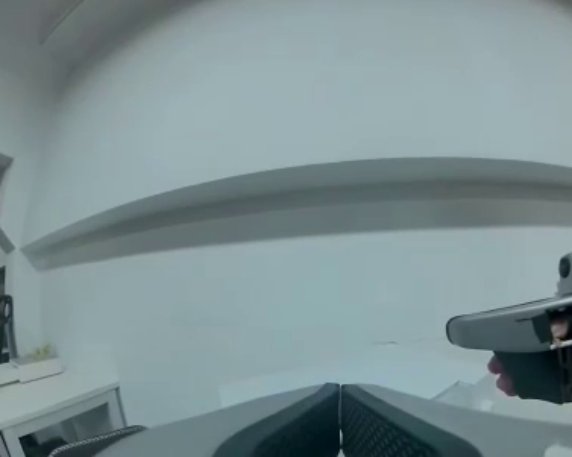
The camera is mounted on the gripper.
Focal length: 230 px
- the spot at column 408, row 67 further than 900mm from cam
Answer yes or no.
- no
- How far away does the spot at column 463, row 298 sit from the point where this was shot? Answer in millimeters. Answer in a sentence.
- The z-distance from the camera to the spot at column 463, row 298 is 526mm.
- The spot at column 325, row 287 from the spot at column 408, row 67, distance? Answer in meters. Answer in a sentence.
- In the real scene, the spot at column 325, row 287 and the spot at column 408, row 67 are separated by 0.748m, point to point.
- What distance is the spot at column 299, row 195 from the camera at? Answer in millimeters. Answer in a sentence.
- The spot at column 299, row 195 is at a depth of 762mm.
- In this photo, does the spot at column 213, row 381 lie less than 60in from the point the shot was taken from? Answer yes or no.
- yes
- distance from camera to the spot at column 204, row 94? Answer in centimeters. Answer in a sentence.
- From where the picture was taken, the spot at column 204, row 94 is about 80.1cm away.
